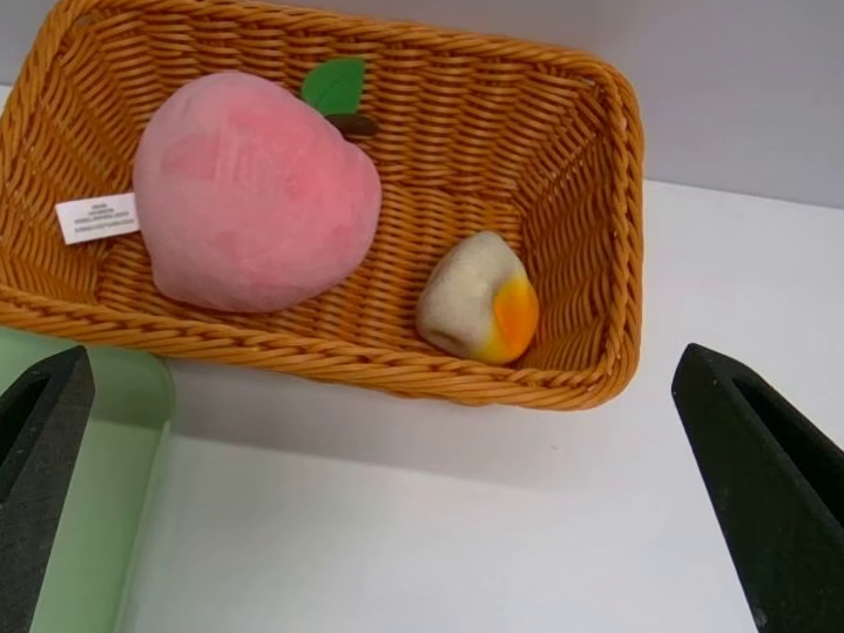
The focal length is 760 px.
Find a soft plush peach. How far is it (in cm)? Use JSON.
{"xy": [258, 190], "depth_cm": 33.4}
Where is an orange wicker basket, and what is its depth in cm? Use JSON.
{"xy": [504, 149], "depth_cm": 41.8}
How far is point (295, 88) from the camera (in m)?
0.413
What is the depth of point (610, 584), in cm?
37.1
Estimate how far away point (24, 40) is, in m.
0.444
